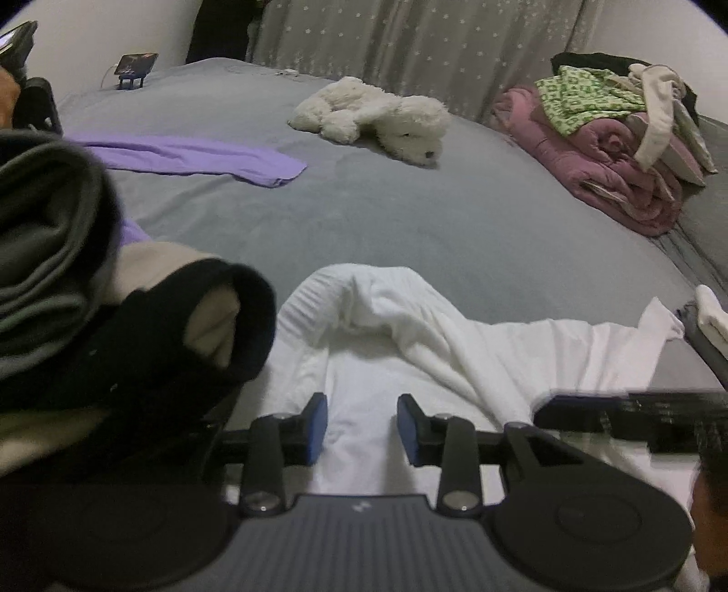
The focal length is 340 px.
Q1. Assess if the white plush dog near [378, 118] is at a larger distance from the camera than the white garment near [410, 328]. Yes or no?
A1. yes

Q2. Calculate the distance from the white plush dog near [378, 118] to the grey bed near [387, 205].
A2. roughly 22.8 centimetres

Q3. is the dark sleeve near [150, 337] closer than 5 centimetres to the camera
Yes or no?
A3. no

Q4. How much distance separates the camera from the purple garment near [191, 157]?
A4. roughly 31.6 centimetres

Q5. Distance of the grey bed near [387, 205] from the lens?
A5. roughly 34.1 centimetres

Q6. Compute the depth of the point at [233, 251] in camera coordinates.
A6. roughly 22.1 centimetres

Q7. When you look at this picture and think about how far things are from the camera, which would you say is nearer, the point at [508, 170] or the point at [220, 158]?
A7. the point at [220, 158]

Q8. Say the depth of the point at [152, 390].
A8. roughly 8.1 centimetres

